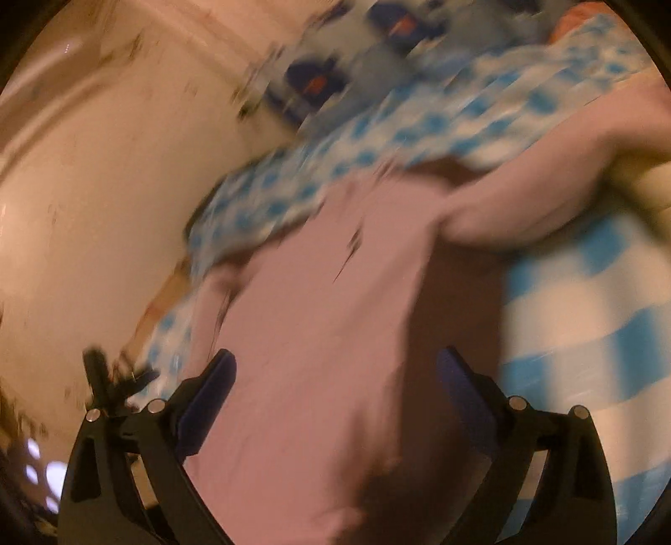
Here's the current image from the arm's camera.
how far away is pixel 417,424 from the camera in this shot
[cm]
It's about 19.6 cm away.
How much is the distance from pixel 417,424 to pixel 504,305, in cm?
Just about 13.5 cm.
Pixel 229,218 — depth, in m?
Looks like 0.744 m.
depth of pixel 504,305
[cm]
20.3 cm from the camera.
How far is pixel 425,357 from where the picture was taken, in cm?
It's about 23.4 cm away.
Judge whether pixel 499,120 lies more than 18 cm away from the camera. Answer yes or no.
Yes
